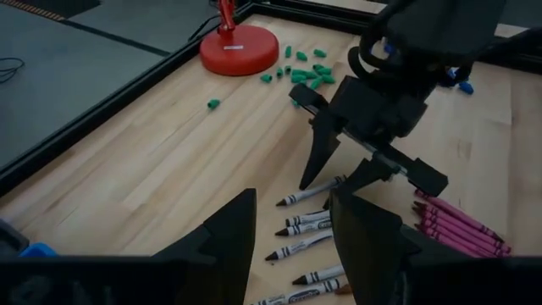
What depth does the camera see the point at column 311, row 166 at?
Its depth is about 30.8cm.
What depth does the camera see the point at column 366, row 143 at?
Its depth is about 28.6cm.
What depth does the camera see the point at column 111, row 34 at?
Its depth is about 241.9cm.
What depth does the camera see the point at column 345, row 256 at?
Its depth is about 9.0cm.
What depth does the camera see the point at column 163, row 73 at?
Its depth is about 48.0cm.
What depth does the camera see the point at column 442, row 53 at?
Its depth is about 19.5cm.
